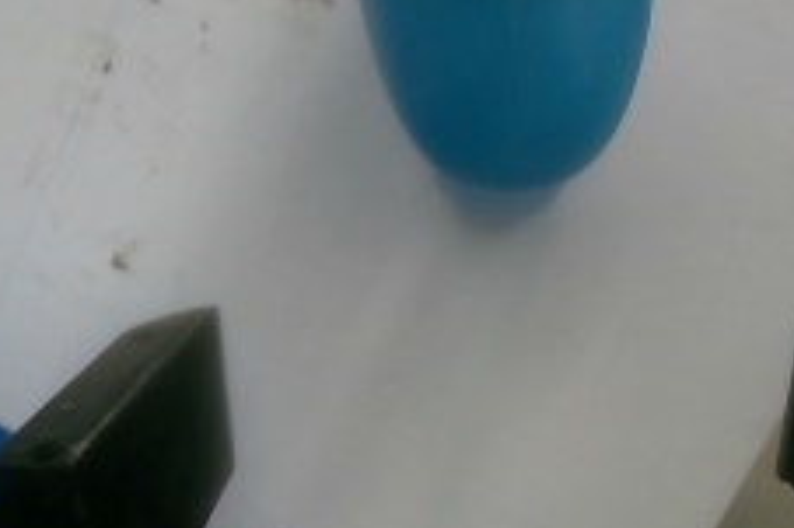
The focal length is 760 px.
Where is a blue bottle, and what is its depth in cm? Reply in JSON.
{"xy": [505, 1], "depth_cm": 11.6}
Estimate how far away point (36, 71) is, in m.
0.29
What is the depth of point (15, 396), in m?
0.31
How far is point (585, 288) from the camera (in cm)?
29.0
